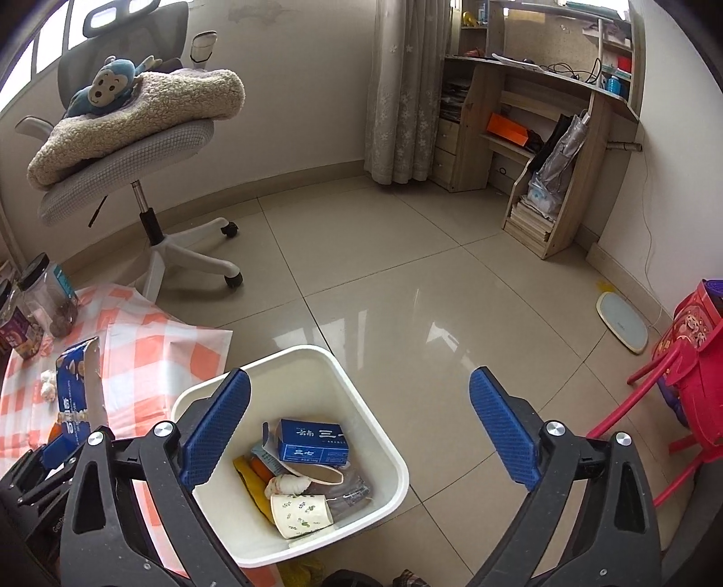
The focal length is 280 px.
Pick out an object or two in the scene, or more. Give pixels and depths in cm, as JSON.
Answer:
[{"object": "crumpled tissue", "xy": [287, 486], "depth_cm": 34.0}, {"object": "office chair", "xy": [149, 149], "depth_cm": 36.7}, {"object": "paper cup", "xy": [301, 515], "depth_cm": 30.0}, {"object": "bin", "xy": [389, 443], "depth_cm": 25.1}, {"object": "blue carton", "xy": [314, 443], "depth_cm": 37.7}]

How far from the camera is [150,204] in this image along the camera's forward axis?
985 mm

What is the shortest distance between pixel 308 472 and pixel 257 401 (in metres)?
0.15

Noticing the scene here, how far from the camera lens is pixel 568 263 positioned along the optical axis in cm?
92.9

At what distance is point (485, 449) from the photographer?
0.48m

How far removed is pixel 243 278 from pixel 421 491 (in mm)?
760

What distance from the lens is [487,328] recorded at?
70.5cm

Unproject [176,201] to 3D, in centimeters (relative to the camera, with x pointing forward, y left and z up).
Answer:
(105.8, 87.6, 44.5)

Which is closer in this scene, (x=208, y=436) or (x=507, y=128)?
(x=208, y=436)

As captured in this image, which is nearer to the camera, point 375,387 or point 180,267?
point 375,387

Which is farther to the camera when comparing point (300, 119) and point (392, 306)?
point (300, 119)

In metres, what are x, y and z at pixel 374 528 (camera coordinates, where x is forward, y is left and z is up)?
(0.374, -0.024, -0.422)

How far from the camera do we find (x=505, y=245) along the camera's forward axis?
998 mm

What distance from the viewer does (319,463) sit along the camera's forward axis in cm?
37.6

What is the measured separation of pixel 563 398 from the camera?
1.752ft

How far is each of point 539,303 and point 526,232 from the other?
0.36 m

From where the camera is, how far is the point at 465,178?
129.6 centimetres

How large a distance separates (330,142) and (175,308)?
1.04 metres
